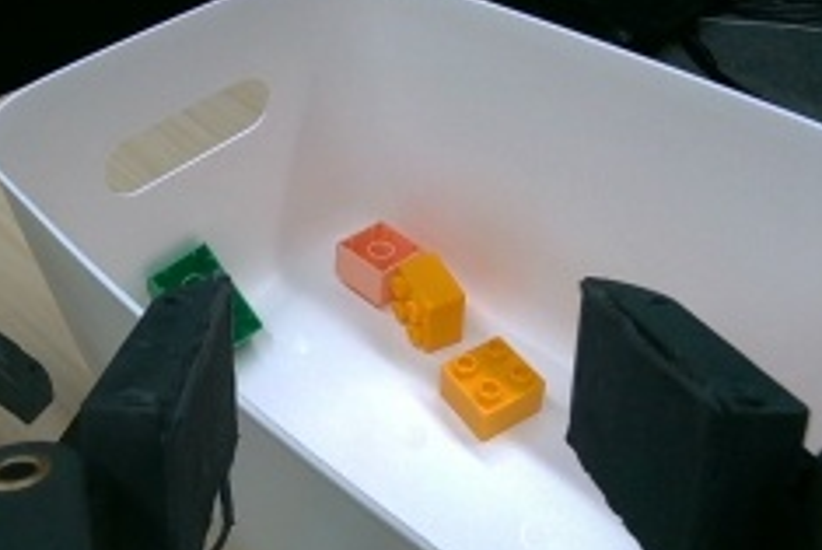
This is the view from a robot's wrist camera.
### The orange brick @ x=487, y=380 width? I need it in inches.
1.4

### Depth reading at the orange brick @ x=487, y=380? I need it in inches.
12.4

